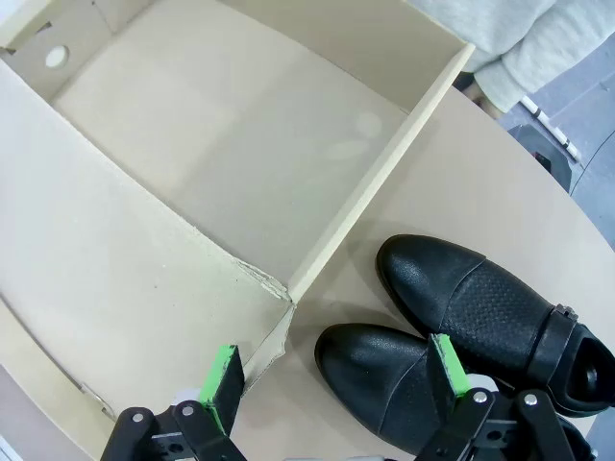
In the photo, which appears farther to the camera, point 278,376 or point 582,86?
point 582,86

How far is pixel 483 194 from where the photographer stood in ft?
1.009

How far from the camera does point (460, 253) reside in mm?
260

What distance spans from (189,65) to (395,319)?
0.306m

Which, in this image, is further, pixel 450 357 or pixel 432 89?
pixel 432 89

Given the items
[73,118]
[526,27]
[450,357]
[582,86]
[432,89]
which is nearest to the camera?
[450,357]

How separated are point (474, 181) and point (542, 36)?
309 mm

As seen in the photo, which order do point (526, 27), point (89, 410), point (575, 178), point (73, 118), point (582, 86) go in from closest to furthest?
point (89, 410)
point (73, 118)
point (526, 27)
point (575, 178)
point (582, 86)

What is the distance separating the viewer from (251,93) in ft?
0.989

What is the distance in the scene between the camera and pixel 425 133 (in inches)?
12.28

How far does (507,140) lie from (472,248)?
0.134 meters

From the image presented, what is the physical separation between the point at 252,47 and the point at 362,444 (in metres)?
0.386

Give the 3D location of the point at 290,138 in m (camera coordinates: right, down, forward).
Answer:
(-0.014, -0.089, 0.297)

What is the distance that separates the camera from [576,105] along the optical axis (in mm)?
1405

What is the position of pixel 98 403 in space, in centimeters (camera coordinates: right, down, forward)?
(-18.4, 14.5, 24.4)

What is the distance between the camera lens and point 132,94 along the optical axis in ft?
0.958

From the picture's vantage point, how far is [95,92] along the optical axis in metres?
0.289

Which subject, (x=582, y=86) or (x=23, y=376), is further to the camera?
(x=582, y=86)

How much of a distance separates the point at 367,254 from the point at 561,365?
0.182 metres

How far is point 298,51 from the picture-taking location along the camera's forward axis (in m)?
0.313

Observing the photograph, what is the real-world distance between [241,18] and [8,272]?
350 mm

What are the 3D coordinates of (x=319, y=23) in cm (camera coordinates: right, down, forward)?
(1.2, -19.5, 27.2)

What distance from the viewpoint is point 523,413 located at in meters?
0.077
